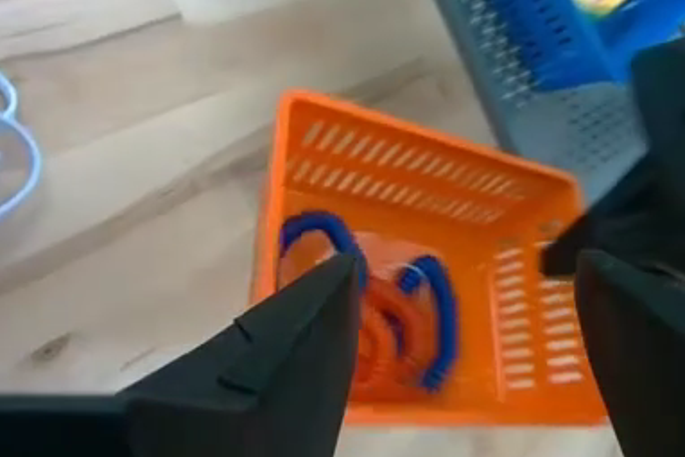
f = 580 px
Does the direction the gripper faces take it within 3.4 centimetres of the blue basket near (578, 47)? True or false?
false

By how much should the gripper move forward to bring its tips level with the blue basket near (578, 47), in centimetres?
22.6 centimetres

